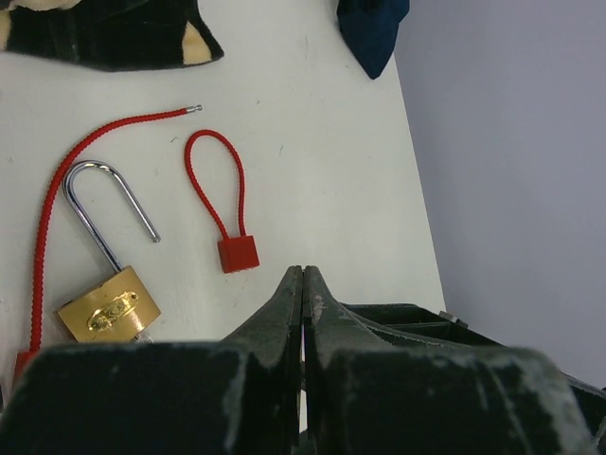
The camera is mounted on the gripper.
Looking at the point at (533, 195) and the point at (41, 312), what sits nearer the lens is the point at (41, 312).
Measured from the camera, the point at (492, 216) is 68.0 centimeters away.
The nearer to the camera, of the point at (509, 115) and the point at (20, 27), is the point at (20, 27).
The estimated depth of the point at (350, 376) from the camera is 3.2 centimeters.
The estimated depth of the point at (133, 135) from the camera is 30.4 centimeters.
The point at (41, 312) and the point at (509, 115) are 71.6 centimeters apart.
